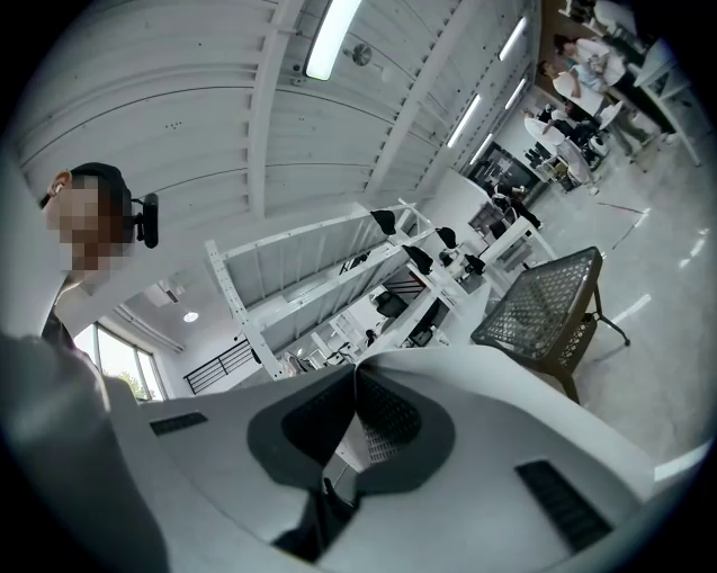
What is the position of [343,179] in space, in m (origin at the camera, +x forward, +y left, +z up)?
(1.948, 0.189, 1.365)

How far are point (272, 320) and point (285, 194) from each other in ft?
5.14

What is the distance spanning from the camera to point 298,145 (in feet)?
4.18

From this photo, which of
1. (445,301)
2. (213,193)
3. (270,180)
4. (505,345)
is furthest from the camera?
(445,301)

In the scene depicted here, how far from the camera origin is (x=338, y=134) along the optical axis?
4.570ft

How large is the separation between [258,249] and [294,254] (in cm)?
28.8

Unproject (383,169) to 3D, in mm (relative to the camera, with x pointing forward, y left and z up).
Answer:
(1956, -324, 1542)

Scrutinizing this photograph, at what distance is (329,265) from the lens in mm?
1548

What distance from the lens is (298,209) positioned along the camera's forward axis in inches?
73.23

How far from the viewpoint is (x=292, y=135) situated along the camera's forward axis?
115.6cm

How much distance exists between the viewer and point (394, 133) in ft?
5.24

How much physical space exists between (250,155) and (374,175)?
154.8cm

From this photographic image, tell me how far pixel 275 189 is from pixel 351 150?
0.98 meters

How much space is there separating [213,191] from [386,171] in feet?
6.56

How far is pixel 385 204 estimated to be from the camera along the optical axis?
8.423ft

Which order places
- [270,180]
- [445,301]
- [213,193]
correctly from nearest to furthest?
[213,193] < [270,180] < [445,301]

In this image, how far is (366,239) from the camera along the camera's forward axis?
1511mm

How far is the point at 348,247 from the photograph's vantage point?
58.67 inches

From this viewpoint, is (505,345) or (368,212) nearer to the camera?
(505,345)

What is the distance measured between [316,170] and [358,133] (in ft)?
2.07

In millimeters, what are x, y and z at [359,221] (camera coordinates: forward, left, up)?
(1278, -8, 512)

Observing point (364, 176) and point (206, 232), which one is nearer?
point (206, 232)

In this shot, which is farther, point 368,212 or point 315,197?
point 315,197
